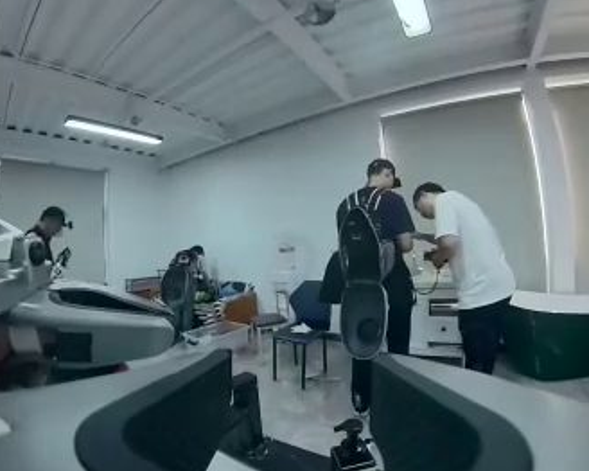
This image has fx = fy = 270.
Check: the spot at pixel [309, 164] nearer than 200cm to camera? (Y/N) N
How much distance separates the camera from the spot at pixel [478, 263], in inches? ~49.0in
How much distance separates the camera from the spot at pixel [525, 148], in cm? ~208.1cm
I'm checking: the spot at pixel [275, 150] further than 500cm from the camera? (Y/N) N
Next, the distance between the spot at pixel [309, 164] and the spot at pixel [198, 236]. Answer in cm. ~215.5cm
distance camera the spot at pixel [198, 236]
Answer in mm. ~4187mm
